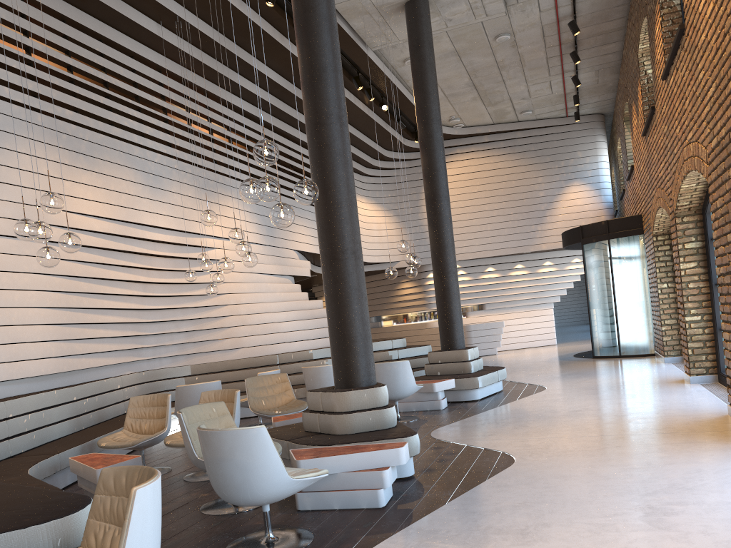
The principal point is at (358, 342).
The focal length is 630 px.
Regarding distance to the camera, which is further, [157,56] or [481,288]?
[481,288]

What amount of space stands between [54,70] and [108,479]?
628 cm

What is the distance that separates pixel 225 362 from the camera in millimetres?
10184

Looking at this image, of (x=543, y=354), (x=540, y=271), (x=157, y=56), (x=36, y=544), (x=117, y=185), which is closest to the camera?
(x=36, y=544)

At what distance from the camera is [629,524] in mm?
3426

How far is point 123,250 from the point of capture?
8.11 m

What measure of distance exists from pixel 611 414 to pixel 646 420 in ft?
1.70

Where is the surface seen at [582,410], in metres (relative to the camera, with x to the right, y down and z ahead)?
(2.54, 0.78, 7.12)

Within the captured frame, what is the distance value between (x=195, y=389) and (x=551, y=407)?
4268 millimetres

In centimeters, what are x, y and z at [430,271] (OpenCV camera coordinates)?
(205, -200, 1779)

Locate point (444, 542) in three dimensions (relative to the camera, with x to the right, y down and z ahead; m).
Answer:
(0.47, 1.10, 3.47)

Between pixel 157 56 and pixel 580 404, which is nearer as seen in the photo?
pixel 580 404

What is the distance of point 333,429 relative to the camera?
206 inches

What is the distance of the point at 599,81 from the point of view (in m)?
14.3

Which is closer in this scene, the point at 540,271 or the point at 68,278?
the point at 68,278

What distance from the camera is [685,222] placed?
813cm

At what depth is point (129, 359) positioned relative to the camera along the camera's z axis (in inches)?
350

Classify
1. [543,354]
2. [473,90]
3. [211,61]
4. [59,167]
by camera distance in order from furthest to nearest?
[543,354] → [473,90] → [211,61] → [59,167]

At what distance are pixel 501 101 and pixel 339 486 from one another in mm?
13052

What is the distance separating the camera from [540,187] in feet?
55.7

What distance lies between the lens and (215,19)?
29.3 feet

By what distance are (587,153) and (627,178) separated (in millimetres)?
3160

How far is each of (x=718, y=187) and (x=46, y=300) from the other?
6.73 metres
